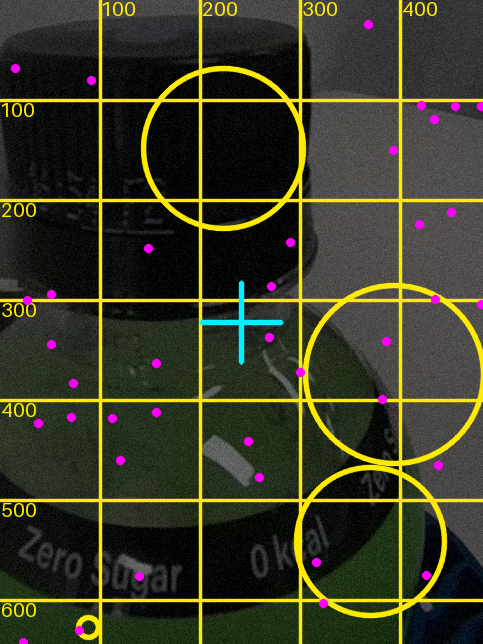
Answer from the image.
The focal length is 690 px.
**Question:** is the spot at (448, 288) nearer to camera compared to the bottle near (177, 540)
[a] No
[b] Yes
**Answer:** a

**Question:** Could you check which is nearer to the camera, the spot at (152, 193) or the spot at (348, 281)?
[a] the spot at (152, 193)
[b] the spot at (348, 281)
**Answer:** a

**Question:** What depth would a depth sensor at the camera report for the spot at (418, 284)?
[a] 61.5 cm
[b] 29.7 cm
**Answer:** a

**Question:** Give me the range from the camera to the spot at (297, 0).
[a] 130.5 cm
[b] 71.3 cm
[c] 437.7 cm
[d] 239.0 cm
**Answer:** b

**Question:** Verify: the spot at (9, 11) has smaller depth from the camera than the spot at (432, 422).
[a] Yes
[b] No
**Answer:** a

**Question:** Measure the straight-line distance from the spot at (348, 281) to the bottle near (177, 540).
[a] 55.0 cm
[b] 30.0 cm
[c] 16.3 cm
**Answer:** a

